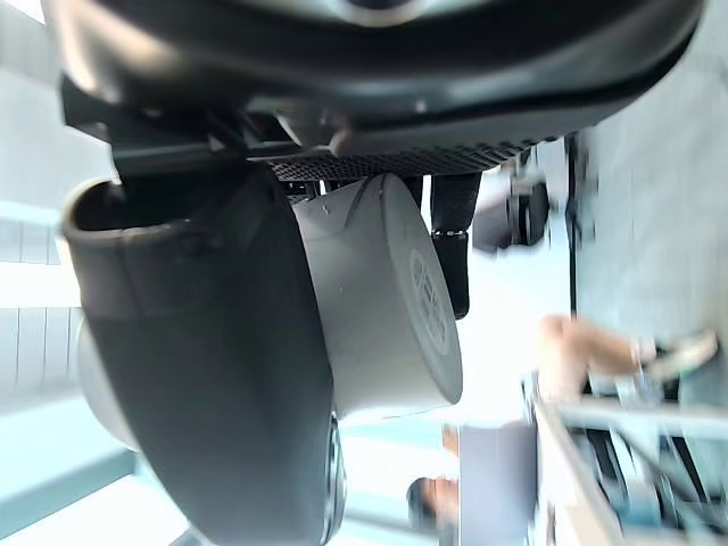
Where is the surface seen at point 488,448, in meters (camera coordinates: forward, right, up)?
(0.923, 0.318, -0.461)

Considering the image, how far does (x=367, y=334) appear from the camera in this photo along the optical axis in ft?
0.285

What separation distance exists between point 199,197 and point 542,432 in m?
1.046

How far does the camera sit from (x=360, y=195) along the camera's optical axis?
0.091 meters

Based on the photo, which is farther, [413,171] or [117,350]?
[413,171]

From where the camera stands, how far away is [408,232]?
0.322ft

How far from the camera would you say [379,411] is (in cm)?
9.1

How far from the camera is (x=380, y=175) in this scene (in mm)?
94

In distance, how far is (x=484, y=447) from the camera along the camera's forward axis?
921 mm

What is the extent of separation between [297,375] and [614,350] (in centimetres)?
160.3

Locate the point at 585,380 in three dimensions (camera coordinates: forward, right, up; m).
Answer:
(1.261, 0.790, -0.380)

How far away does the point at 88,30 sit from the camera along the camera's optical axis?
0.042 m

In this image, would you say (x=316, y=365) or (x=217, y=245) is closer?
(x=217, y=245)

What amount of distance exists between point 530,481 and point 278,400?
1.123m

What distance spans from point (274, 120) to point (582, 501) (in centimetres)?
73.4

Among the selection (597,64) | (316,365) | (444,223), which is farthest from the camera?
(444,223)

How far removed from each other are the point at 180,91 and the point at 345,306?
55mm

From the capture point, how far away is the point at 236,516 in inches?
2.53

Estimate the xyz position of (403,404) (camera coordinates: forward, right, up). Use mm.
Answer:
(91, 9, -34)

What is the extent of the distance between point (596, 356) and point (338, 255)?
59.44 inches

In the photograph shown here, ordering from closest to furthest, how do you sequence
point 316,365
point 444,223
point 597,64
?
point 597,64 < point 316,365 < point 444,223

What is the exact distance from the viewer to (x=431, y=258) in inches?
4.33
